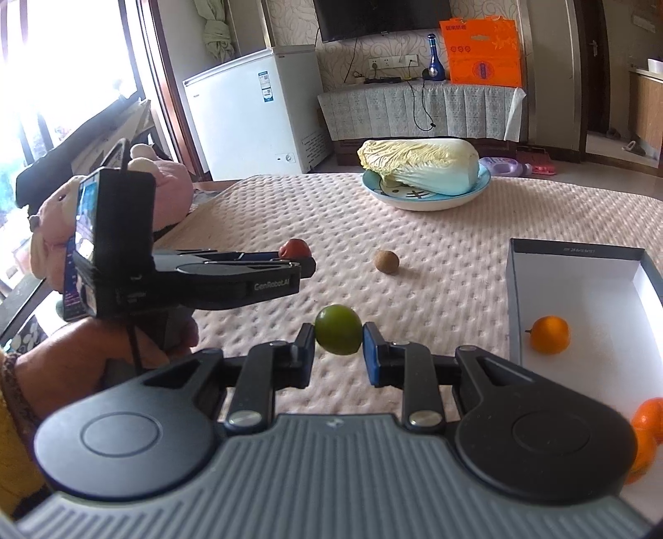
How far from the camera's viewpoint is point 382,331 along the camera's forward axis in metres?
0.264

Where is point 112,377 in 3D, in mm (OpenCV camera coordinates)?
(-136, 75, 138)

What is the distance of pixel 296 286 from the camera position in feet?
0.661

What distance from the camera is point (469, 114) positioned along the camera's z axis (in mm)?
1436

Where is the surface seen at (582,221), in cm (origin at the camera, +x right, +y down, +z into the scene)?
(34.3, -4.6, 32.6)

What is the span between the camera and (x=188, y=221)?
21.41 inches

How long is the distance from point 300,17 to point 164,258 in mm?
2394

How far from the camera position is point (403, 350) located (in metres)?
0.094

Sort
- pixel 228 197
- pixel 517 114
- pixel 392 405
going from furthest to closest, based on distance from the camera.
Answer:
1. pixel 517 114
2. pixel 228 197
3. pixel 392 405

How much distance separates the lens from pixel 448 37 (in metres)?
1.227

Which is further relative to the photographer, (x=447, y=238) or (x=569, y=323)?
(x=447, y=238)

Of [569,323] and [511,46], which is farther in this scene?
[511,46]

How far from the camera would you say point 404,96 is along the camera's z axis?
153.5cm

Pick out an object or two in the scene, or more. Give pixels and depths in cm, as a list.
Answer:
- brown kiwi (386,261): 31.9 cm
- pink plush toy (166,187): 48.8 cm
- grey box (576,265): 24.2 cm

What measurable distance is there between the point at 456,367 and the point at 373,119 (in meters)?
1.838

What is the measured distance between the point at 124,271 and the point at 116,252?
0.034 feet

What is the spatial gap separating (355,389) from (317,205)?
33.4cm

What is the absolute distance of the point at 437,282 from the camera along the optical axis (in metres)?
0.300
